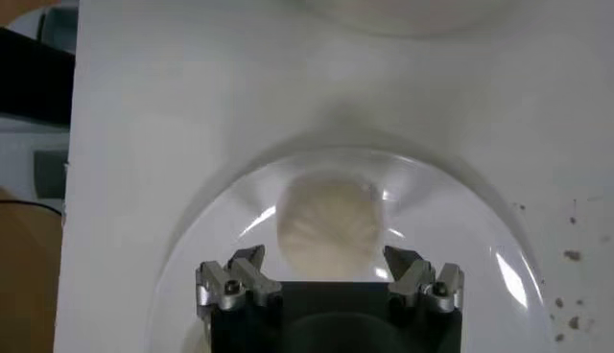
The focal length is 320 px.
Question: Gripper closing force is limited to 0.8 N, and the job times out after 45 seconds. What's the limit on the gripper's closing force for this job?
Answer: 0.8 N

Question: Is the point at (381, 313) or is the point at (98, 304) the farther one from the camera?
Answer: the point at (98, 304)

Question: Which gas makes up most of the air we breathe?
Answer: Nitrogen

Question: Camera-to-point at (329, 223) range, in centimeters?
Answer: around 26.4 centimetres

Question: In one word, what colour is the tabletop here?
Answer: White

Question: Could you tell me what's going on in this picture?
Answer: A robot gripper is positioned over a shiny white plate with a round, pale cream item on it.

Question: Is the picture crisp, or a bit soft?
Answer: It looks a bit soft and blurry, with some bright reflections.

